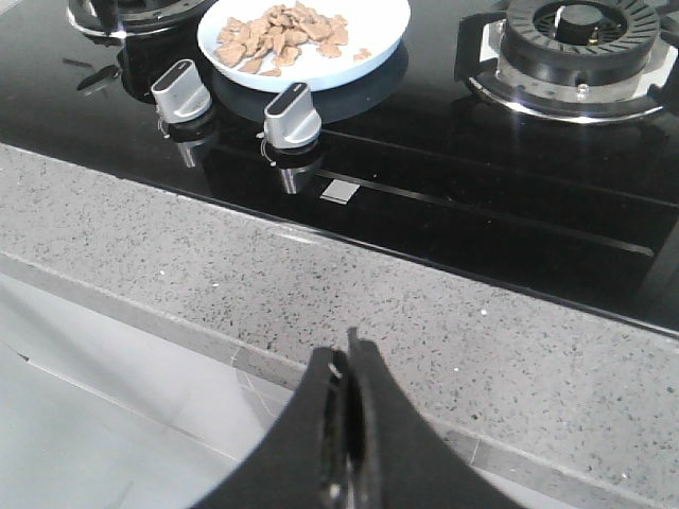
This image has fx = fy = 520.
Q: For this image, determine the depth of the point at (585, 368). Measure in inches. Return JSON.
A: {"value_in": 10.4}
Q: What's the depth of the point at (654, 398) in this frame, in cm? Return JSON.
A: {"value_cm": 25.2}
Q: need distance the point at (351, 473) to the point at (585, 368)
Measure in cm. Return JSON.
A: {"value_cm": 20.7}
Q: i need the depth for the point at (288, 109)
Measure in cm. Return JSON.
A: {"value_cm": 35.5}
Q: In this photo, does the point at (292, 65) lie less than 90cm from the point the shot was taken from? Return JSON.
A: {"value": true}
